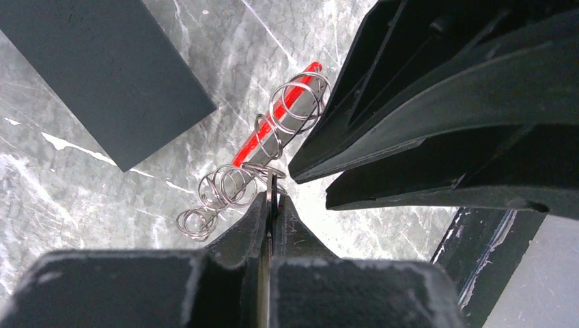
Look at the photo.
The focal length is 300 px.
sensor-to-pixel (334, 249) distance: 33.3 centimeters
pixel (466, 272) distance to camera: 37.0 centimeters
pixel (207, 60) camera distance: 27.5 centimeters
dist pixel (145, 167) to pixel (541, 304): 53.3 centimeters
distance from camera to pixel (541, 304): 40.1 centimeters
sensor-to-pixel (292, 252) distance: 7.9 centimeters
